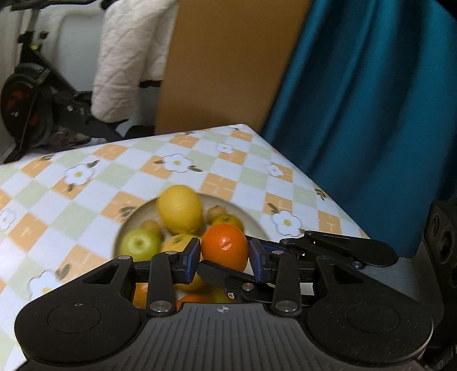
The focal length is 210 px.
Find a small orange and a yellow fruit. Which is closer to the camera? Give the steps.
Small orange: pixel (224, 244), depth ≈ 14.0 cm
Yellow fruit: pixel (180, 209), depth ≈ 23.8 cm
Comparison: 14.0 < 23.8
Answer: small orange
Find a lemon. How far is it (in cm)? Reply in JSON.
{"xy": [178, 242], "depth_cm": 18.6}
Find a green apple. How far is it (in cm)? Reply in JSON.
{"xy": [142, 244], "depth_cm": 19.8}
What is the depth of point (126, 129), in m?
1.106
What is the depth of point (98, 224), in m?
0.245
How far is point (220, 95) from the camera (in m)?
0.533
